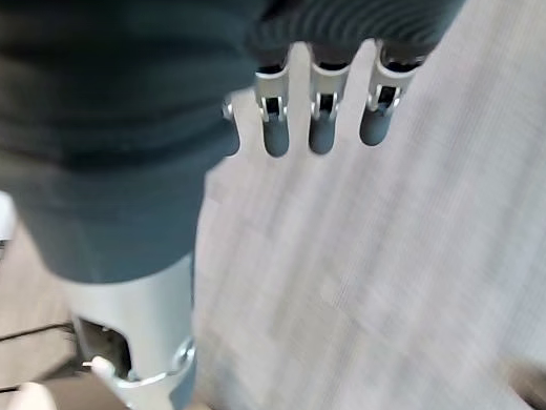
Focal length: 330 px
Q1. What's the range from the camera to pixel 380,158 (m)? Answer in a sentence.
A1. Pixel 380,158 sits 0.77 m from the camera.

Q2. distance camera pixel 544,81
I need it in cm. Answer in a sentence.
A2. Pixel 544,81 sits 59 cm from the camera.

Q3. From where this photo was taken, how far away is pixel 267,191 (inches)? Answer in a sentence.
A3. Pixel 267,191 lies at roughly 40 in from the camera.

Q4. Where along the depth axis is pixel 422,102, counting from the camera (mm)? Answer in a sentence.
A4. In camera coordinates, pixel 422,102 has a depth of 733 mm.

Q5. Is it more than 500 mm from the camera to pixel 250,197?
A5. Yes

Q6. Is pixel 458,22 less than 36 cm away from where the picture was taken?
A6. No

